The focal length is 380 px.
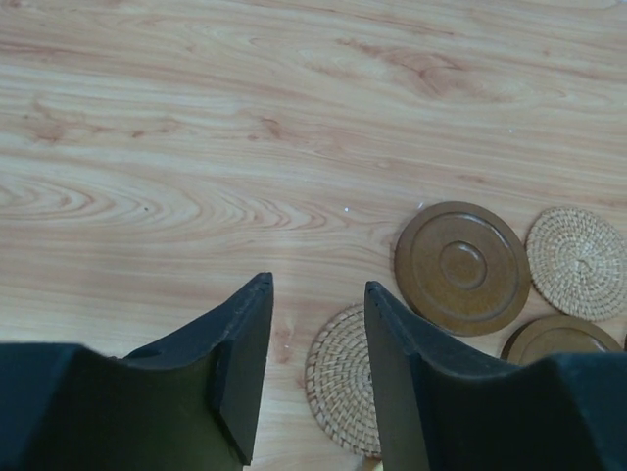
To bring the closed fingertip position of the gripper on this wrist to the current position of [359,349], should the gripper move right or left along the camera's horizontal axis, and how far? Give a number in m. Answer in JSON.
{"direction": "right", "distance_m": 0.030}

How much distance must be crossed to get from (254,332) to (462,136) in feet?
1.038

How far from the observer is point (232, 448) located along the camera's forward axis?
8.3 centimetres

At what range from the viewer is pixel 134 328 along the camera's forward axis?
27.4 centimetres

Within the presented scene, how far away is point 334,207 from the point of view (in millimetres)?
318

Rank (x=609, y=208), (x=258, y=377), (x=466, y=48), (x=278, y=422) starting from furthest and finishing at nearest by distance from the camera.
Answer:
(x=466, y=48) → (x=609, y=208) → (x=278, y=422) → (x=258, y=377)

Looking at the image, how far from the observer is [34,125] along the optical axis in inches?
12.36

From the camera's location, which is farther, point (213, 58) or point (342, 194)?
point (213, 58)

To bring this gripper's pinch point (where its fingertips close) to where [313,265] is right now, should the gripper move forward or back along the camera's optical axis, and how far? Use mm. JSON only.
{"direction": "forward", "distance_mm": 152}

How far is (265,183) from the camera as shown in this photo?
1.041 feet

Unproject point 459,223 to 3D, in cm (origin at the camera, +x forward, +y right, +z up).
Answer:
(31.7, 11.7, 1.3)

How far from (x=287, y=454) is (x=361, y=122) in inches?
10.79

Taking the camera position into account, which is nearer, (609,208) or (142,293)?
(142,293)

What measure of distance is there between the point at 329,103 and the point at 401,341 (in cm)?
30.3

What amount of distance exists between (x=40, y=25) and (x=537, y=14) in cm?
49.9

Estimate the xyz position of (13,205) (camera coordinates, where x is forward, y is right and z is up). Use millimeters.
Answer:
(292, -236, 26)

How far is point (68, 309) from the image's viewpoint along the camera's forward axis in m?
0.273

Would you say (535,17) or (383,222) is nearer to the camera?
(383,222)

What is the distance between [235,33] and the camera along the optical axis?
0.363 metres

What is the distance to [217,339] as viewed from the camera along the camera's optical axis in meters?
0.085

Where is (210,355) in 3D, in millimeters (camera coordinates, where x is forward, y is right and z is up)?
(71, -20, -22)

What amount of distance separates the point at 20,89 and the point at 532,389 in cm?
42.2

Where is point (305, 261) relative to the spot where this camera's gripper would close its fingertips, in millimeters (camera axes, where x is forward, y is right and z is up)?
(152, -10, 1)

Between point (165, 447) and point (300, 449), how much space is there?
236 mm

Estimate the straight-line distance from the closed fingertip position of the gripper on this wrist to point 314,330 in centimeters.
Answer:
14.6

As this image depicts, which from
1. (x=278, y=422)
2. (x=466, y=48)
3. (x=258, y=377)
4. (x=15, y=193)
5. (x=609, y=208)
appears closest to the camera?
(x=258, y=377)

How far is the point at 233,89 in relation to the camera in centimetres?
34.4
